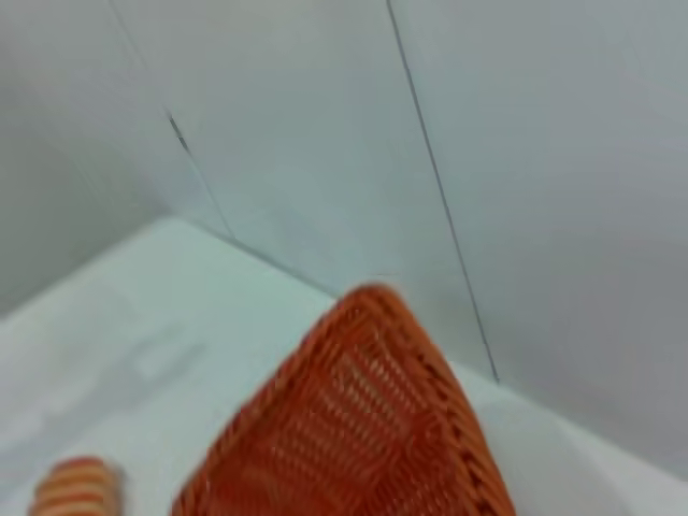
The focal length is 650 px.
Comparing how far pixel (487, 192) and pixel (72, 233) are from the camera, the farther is pixel (72, 233).
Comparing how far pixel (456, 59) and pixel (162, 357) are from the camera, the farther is pixel (162, 357).
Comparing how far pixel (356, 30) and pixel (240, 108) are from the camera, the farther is pixel (240, 108).
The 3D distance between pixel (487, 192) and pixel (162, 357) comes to 15.6 inches.
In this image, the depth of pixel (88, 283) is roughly 31.4 inches.
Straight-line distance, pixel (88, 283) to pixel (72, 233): 9.2 inches.
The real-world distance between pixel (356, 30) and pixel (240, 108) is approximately 7.5 inches.
